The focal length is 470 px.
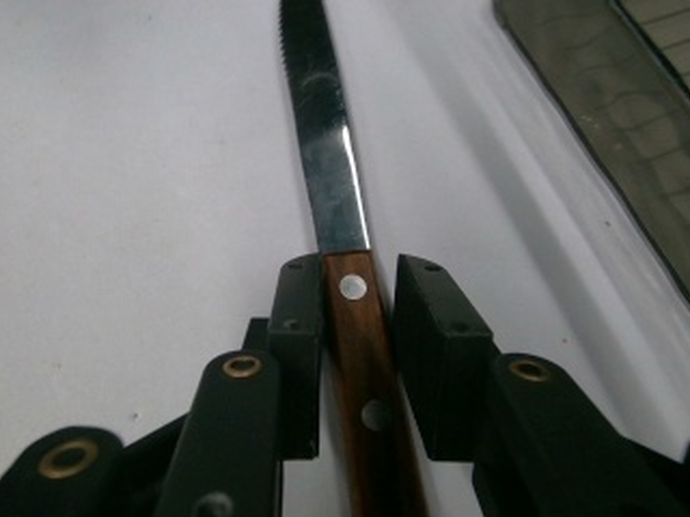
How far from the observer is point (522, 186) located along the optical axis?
0.417 feet

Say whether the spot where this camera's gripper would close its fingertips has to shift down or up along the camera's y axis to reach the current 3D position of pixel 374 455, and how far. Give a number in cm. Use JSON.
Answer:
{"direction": "down", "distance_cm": 2.7}

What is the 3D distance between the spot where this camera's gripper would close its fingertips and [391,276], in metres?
0.01

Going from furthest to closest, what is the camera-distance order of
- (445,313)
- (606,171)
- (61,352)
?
1. (606,171)
2. (61,352)
3. (445,313)

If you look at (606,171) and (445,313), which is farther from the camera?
(606,171)

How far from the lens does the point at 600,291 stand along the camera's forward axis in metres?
0.12

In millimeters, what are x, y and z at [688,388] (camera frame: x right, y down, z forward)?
(78, 30, 112)

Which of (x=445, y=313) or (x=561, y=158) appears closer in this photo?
(x=445, y=313)

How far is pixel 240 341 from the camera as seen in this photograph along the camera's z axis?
10.7 centimetres

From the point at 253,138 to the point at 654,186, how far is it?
9.9 centimetres

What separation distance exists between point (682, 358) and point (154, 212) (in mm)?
132

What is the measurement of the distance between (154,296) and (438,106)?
9.2 cm

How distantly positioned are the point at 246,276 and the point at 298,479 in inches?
1.85

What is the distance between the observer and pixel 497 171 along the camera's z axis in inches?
5.05

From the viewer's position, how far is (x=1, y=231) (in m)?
0.11

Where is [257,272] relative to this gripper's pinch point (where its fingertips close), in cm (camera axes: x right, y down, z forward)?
(-2.2, -0.3, 0.1)

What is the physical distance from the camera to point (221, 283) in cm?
11.2

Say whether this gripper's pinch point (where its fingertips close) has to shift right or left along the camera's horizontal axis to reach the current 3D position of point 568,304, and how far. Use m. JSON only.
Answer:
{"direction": "right", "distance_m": 0.053}

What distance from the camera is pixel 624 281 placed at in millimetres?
120

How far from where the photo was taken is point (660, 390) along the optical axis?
0.366ft

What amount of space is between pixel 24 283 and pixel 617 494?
0.12 m

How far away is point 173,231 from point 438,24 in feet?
0.33

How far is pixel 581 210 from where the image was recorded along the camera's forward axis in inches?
4.95

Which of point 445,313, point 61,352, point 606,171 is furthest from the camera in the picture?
point 606,171

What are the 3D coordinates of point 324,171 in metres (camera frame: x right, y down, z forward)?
(-0.005, -0.022, 0.119)

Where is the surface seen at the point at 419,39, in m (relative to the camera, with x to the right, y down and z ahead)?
(0.022, -0.066, 0.142)

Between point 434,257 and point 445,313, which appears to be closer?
point 445,313
